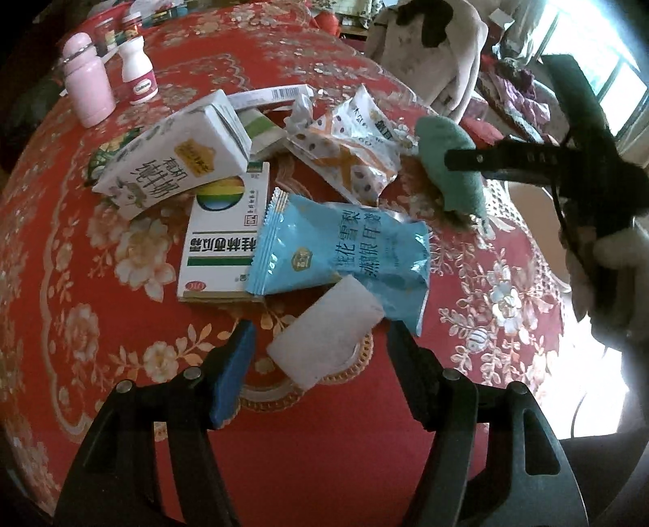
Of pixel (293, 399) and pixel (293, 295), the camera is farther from pixel (293, 295).
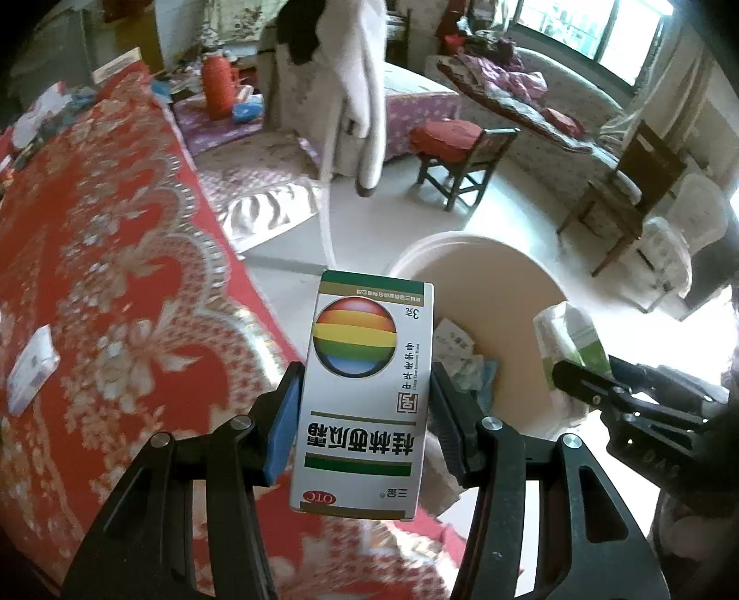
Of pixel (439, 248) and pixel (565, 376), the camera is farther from pixel (439, 248).
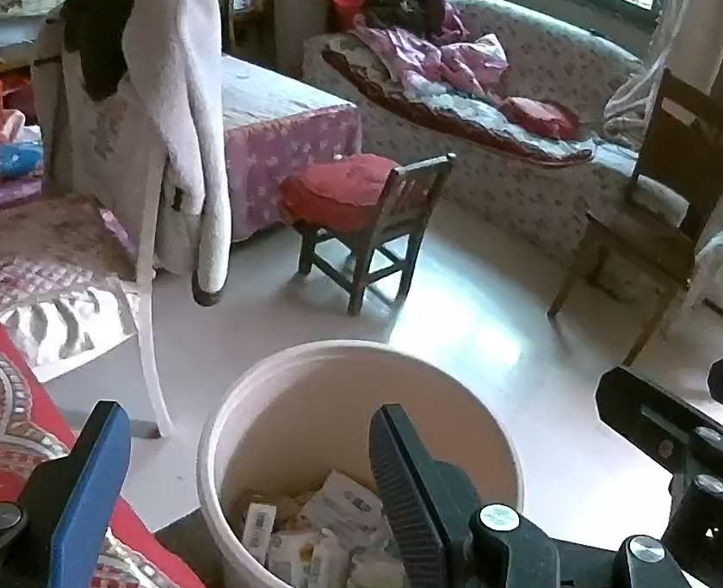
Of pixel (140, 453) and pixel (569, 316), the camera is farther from pixel (569, 316).
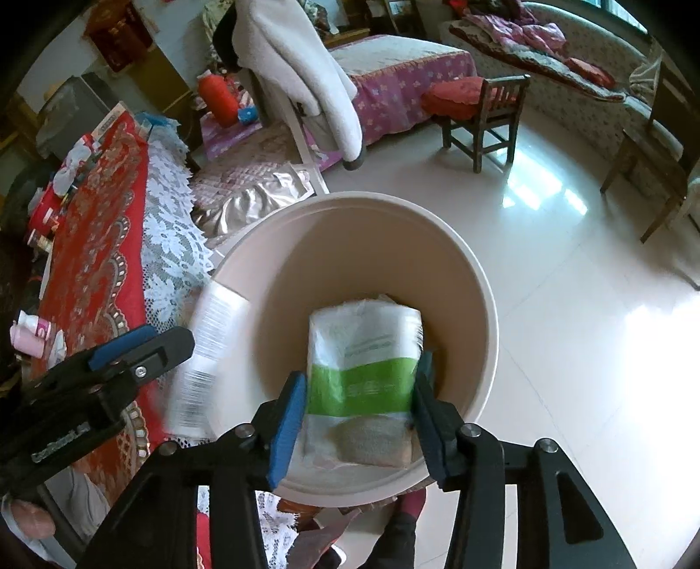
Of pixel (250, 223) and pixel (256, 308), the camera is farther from pixel (250, 223).
